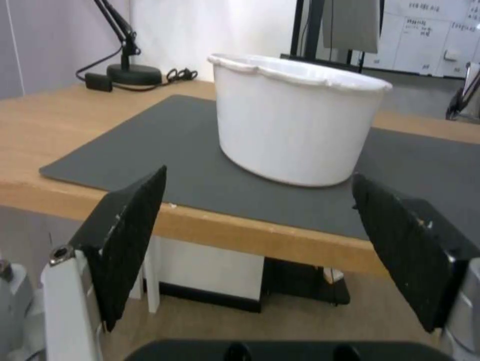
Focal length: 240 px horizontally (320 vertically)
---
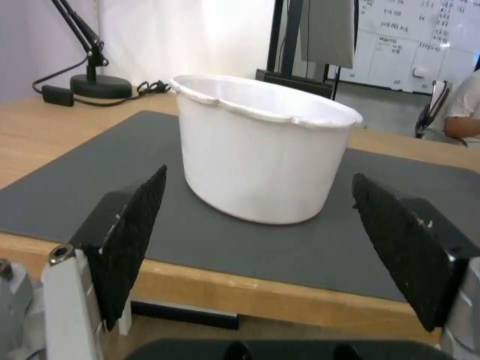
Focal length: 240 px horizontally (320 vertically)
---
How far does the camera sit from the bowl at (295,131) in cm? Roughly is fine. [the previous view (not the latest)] Around 26 cm
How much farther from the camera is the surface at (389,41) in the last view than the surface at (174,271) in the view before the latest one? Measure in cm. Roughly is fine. 149 cm
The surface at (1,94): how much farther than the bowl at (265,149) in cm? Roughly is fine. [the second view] Around 55 cm
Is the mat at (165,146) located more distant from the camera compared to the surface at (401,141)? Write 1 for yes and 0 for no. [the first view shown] 0
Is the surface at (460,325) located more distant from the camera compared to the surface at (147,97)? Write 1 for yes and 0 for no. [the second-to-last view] 0
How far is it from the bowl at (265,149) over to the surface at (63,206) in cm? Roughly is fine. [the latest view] Around 21 cm
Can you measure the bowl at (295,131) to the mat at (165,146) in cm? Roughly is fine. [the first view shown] Around 19 cm
